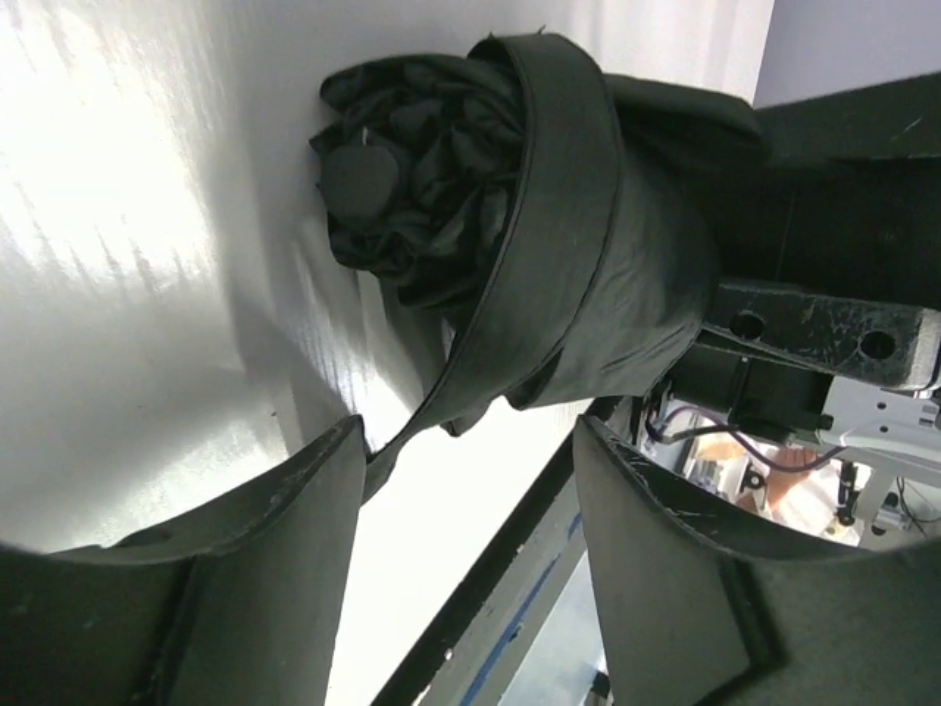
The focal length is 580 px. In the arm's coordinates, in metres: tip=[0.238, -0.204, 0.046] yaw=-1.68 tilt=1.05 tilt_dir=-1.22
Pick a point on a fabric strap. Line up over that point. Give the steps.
Fabric strap: pixel (556, 131)
Going straight down, the gripper lands at: (348, 377)
Error right in the image ≈ 0.006 m
Error up in the image ≈ 0.071 m
Image right, in the arm's axes = (cos(yaw), sin(yaw)) = (cos(-1.68), sin(-1.68)) = (-0.109, -0.994)
Image up, in the arm's axes = (-sin(yaw), cos(yaw)) = (0.994, -0.109)
Move = error right * image right + error up * image up = 0.006 * (-0.109, -0.994) + 0.071 * (0.994, -0.109) = (0.070, -0.014) m
Goal = tip + move = (0.238, -0.204) + (0.070, -0.014) = (0.308, -0.218) m
Distance to move = sqrt(0.070^2 + (-0.014)^2) = 0.071 m
Lined up to begin with (within 0.02 m)? 0.071 >= 0.02, so no
